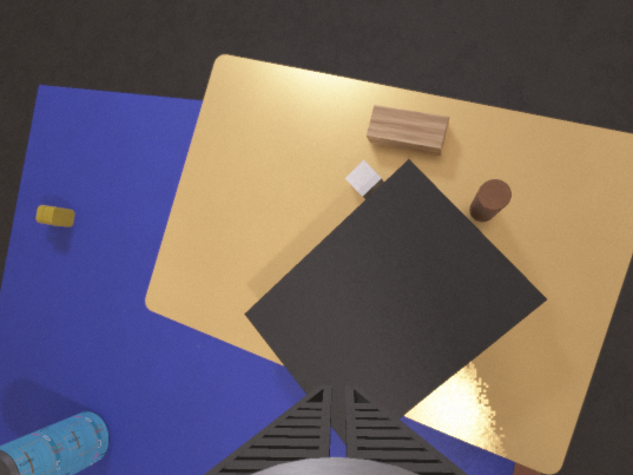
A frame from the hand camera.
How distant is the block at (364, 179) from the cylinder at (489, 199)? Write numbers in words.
fourteen centimetres

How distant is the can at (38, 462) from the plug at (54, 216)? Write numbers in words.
twenty-nine centimetres

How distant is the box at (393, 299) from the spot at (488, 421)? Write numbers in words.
sixteen centimetres

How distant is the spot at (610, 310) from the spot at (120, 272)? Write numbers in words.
fifty-seven centimetres

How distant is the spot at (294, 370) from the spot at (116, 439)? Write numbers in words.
thirty centimetres

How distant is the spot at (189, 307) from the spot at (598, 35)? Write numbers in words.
one hundred thirty-eight centimetres

